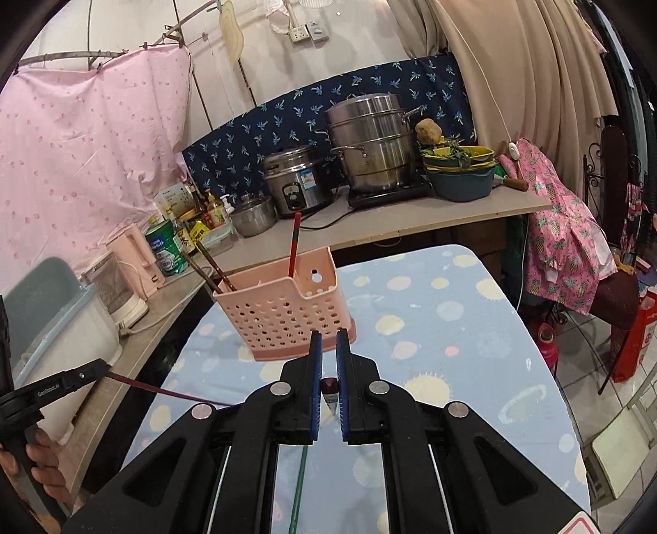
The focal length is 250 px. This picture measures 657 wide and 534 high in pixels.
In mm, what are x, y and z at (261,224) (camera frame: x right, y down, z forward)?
(-266, -202, 951)

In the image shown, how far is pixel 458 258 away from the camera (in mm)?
494

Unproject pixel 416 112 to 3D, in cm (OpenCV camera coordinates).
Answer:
(37.9, -71.7, 90.5)

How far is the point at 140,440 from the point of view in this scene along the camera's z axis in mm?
301

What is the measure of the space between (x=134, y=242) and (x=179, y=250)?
0.769ft

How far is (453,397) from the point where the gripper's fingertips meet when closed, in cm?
22.5

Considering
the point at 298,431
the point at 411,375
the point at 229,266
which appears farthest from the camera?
the point at 229,266

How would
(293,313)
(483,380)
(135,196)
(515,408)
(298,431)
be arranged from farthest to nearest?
(135,196)
(293,313)
(483,380)
(515,408)
(298,431)

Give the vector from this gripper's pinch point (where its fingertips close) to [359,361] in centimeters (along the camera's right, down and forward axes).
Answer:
(1.0, -0.4, -3.6)

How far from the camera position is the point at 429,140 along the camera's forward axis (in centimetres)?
78.2

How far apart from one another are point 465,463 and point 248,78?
1483mm

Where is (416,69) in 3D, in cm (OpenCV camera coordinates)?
(37.8, -91.1, 79.7)

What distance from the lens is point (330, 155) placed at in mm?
1100

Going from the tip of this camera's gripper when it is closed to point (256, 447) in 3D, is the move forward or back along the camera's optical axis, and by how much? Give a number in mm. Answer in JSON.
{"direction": "back", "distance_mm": 80}

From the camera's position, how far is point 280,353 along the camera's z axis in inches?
16.10

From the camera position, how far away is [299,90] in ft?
2.996

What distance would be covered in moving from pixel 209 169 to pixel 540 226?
4.943 feet

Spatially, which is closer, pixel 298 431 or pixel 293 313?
pixel 298 431

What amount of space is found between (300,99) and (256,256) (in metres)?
0.759

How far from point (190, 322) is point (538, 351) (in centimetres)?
85.4

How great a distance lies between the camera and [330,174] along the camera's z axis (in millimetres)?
1159

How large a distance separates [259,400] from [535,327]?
1.242 m

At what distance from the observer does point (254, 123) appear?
1013 mm

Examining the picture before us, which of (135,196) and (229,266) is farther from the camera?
(135,196)

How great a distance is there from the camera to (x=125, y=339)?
515 mm

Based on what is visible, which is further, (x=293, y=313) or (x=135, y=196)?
(x=135, y=196)

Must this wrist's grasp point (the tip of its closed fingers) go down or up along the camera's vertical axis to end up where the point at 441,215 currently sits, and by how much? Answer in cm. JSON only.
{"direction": "up", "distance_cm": 20.3}
